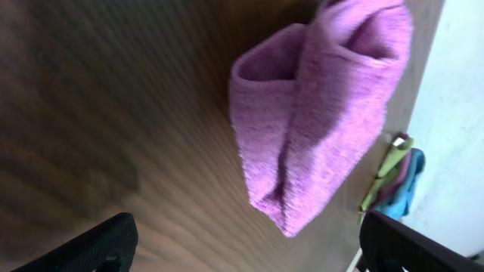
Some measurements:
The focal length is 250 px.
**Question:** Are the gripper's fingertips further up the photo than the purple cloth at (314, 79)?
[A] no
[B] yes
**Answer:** [A] no

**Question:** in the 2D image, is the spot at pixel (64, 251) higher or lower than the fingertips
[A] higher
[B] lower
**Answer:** [B] lower

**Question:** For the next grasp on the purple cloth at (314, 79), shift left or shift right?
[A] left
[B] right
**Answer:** [B] right

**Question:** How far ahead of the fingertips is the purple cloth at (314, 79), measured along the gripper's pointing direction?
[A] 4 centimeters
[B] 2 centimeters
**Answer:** [A] 4 centimeters

